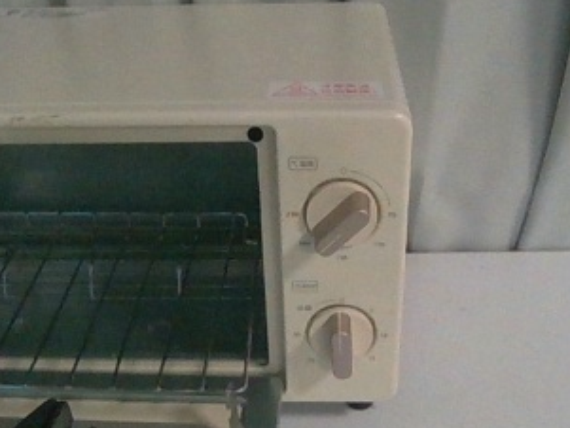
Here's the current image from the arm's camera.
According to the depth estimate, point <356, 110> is 32.7 centimeters from the camera.
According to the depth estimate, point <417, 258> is 57.8 centimeters from the camera.
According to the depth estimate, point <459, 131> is 53.1 centimeters from the camera.
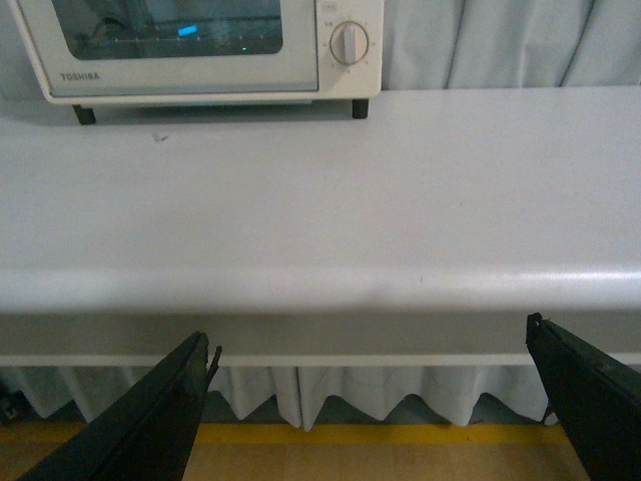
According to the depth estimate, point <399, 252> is 24.6 centimeters from the camera.
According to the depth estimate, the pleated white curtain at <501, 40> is 50.7 centimeters from the camera.
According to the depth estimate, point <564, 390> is 8.7 centimeters from the camera.
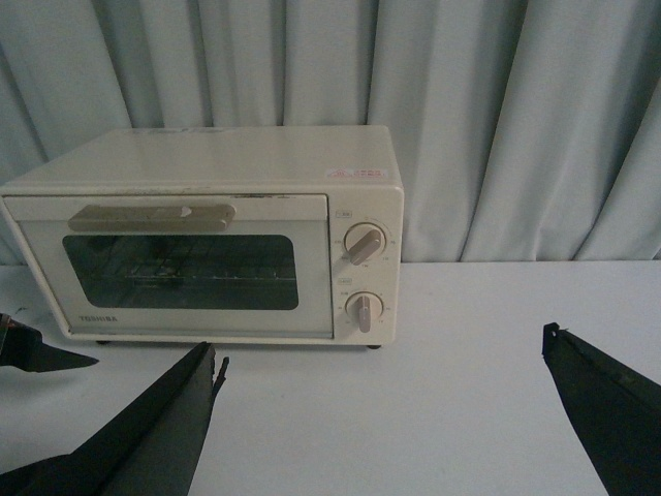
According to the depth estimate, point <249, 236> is 34.9 centimeters from the camera.
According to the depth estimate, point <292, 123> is 49.3 centimeters from the camera.
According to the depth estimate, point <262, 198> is 33.4 centimeters from the camera.
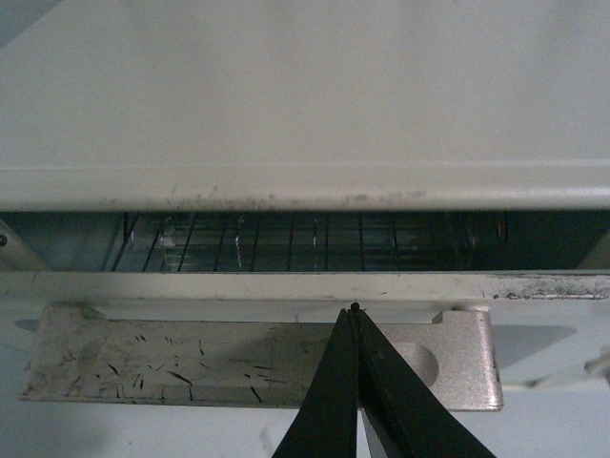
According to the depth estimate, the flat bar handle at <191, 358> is 10.1 centimeters from the camera.
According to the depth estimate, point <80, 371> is 10.1 centimeters from the camera.
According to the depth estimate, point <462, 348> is 9.8 centimeters from the camera.
